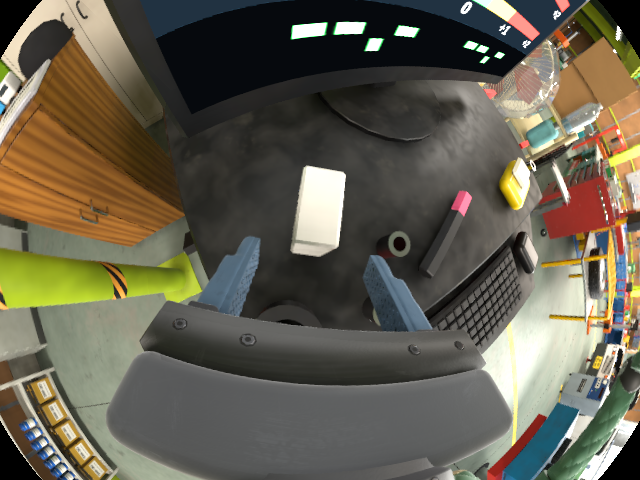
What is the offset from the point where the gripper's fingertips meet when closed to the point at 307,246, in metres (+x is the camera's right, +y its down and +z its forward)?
(-0.004, -0.009, -0.003)

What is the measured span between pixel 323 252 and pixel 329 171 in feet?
0.206

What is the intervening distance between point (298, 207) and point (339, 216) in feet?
0.090

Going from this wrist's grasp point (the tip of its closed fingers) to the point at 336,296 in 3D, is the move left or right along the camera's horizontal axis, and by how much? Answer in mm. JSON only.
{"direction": "right", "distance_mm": 20}

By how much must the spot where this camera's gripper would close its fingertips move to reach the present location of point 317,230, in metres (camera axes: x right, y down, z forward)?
(0.003, -0.019, -0.011)

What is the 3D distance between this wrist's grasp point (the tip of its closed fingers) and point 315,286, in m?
0.066

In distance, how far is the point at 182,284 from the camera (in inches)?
39.39

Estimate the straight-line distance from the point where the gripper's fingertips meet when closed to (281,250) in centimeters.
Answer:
6.7

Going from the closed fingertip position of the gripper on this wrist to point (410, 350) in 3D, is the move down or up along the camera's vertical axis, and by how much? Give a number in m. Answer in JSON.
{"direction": "down", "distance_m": 0.021}

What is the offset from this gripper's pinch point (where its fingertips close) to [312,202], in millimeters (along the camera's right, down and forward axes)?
(-1, -38, -8)

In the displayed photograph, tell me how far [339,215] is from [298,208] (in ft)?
0.090

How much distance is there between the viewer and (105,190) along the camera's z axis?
50.3 cm

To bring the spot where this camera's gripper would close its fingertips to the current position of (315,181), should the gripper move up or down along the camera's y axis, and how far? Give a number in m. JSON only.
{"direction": "up", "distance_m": 0.053}

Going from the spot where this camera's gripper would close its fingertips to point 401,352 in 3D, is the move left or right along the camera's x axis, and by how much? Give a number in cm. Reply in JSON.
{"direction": "right", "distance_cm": 2.9}

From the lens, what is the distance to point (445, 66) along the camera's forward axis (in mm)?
182

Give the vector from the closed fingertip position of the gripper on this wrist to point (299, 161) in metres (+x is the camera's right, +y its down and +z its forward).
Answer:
(-0.018, -0.097, 0.074)

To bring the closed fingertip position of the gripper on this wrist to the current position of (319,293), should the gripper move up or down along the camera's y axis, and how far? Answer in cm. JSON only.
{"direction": "down", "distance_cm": 3.8}

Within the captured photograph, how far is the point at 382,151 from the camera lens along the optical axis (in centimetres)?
24.4

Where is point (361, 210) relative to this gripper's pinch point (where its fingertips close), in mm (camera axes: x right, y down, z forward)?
(48, -44, 77)

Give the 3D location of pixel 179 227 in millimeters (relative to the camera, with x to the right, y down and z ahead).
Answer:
(-798, -71, 1083)
